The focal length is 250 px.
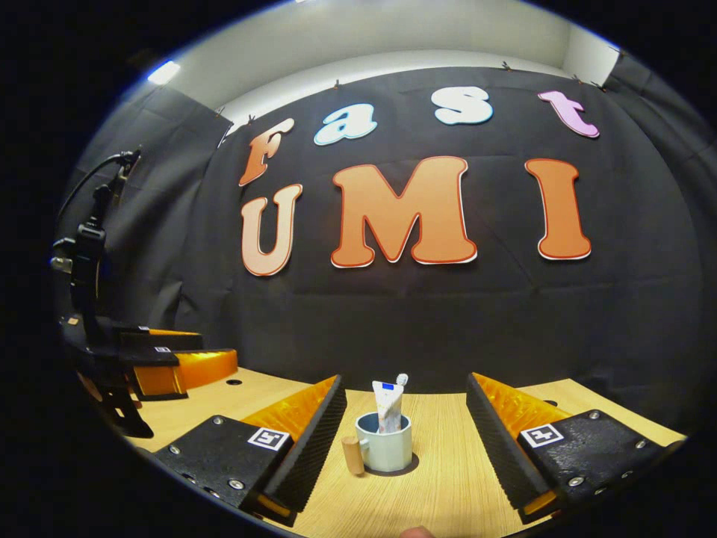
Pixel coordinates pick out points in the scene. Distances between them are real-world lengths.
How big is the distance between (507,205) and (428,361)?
1.435 feet

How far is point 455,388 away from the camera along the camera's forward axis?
1.515 ft

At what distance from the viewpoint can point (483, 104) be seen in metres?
0.447

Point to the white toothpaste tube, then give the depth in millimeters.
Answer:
(388, 409), 235 millimeters

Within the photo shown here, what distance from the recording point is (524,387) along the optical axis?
1.305ft

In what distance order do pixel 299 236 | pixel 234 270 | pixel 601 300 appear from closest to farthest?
1. pixel 601 300
2. pixel 299 236
3. pixel 234 270

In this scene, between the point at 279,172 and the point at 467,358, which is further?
the point at 279,172

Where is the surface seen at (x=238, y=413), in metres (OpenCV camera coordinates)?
(-0.274, 0.333, 0.371)

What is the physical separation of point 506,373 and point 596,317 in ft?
0.887

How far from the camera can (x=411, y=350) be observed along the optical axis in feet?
1.663

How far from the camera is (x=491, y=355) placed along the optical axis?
0.437 meters

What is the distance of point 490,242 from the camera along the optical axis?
1.459ft

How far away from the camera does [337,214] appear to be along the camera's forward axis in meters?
0.593

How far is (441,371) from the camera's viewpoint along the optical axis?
478 millimetres

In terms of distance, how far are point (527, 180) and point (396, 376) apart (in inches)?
24.04

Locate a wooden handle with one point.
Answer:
(350, 455)

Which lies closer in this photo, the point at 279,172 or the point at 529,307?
the point at 529,307

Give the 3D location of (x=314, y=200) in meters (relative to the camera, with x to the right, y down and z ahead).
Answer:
(-0.127, -0.210, 0.627)

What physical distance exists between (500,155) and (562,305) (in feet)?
1.381

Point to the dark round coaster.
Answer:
(405, 471)

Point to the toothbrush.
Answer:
(402, 380)
